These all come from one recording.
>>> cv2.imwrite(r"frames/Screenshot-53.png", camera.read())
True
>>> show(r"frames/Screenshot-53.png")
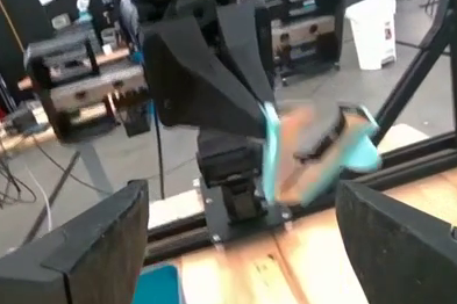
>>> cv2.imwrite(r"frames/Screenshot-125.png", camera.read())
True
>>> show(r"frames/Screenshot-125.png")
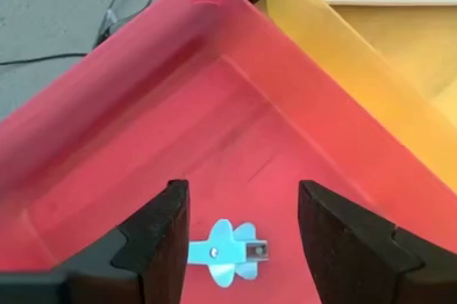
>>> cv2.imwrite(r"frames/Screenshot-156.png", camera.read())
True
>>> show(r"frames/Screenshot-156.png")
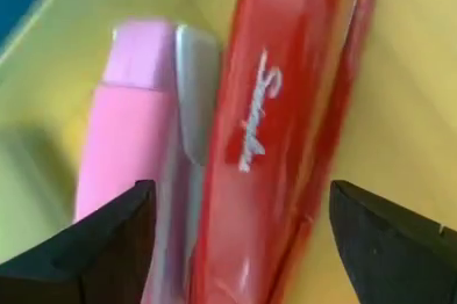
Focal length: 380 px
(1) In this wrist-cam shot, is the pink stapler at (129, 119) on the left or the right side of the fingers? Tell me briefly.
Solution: Left, I think.
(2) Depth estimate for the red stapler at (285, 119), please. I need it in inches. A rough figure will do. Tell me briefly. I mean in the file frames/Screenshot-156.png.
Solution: 4 inches, roughly.
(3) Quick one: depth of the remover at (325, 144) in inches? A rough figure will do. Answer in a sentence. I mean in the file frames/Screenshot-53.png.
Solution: The camera is 6 inches from the remover at (325, 144).
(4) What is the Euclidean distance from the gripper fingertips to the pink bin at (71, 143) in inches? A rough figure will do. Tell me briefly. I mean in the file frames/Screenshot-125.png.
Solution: approx 6 inches
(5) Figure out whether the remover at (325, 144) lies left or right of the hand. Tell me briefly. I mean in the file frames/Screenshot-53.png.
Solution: Going by the photo, right.
